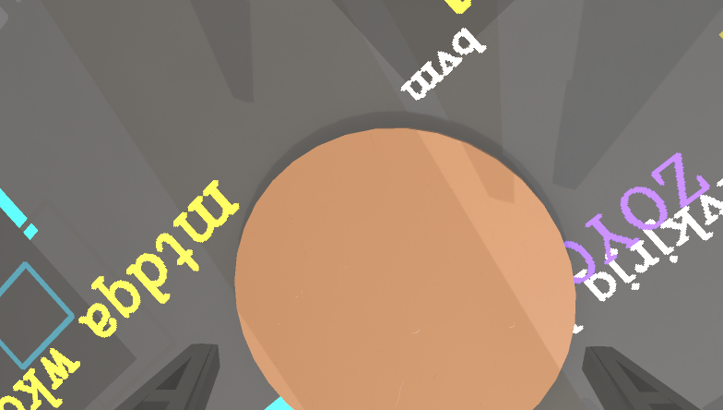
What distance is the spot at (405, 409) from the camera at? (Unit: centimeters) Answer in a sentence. Looking through the camera, the spot at (405, 409) is about 16.5 centimeters away.
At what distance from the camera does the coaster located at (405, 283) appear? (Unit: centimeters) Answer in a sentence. In this image, the depth of the coaster located at (405, 283) is roughly 15.8 centimeters.
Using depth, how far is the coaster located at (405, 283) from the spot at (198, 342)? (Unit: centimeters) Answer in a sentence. From the coaster located at (405, 283) to the spot at (198, 342) it is 7.1 centimeters.
